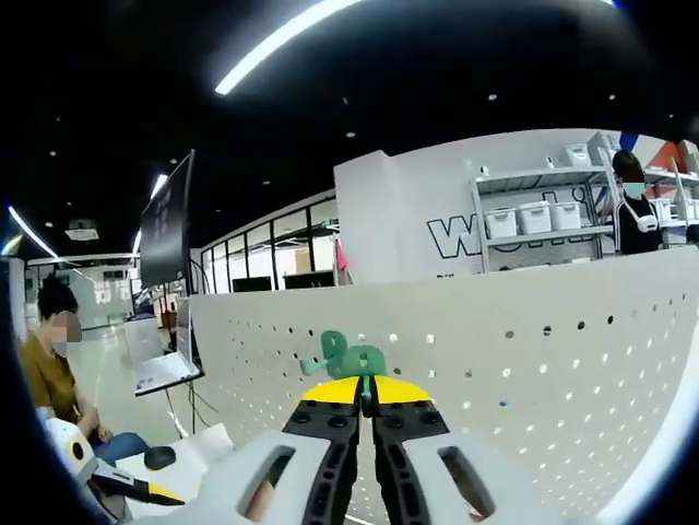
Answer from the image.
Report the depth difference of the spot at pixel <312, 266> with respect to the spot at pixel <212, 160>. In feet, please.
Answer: 5.6
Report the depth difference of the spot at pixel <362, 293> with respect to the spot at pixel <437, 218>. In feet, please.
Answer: -7.6
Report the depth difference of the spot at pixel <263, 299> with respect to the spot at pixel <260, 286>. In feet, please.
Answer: -8.8
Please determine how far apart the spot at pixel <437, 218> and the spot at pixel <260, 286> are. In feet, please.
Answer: 7.9
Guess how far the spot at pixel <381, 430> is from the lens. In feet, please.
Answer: 0.2
